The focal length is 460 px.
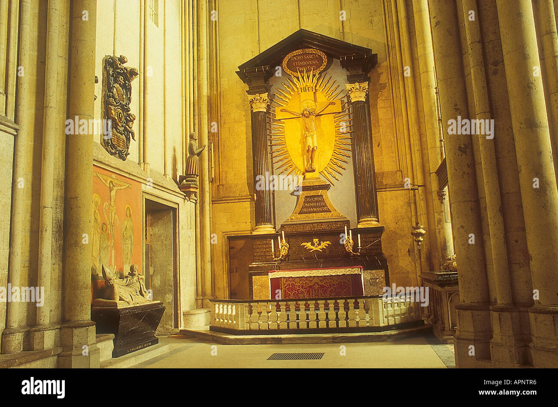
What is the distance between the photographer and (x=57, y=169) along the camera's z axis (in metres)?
5.67

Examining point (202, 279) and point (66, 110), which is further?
point (202, 279)

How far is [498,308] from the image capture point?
4.42m

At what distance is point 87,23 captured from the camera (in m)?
6.20

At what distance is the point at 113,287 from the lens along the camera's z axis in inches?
266

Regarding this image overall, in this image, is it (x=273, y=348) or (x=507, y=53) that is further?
(x=273, y=348)

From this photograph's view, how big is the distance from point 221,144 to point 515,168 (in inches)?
365

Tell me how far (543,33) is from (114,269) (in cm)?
681

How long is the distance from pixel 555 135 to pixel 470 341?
7.24 feet

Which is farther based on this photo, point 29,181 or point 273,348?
point 273,348

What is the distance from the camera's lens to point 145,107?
31.2 ft

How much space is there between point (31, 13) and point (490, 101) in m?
5.61

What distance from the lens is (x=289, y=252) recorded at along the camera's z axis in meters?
11.1

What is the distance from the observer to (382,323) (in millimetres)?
7812

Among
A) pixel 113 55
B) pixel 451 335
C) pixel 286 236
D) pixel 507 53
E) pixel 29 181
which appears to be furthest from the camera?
pixel 286 236

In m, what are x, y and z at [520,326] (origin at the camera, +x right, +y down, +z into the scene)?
(2.29, 1.16, 4.33)

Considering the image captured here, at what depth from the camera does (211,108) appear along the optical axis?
42.5ft

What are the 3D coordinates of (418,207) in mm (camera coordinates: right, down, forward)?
(3435, 100, 11203)

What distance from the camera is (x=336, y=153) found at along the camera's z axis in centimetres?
1207

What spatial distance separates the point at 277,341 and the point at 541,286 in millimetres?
4595

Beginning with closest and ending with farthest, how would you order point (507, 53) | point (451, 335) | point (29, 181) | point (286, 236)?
point (507, 53) < point (29, 181) < point (451, 335) < point (286, 236)

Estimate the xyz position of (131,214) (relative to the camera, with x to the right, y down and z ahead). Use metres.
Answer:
(-2.71, 0.19, 8.36)

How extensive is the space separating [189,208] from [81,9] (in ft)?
19.4
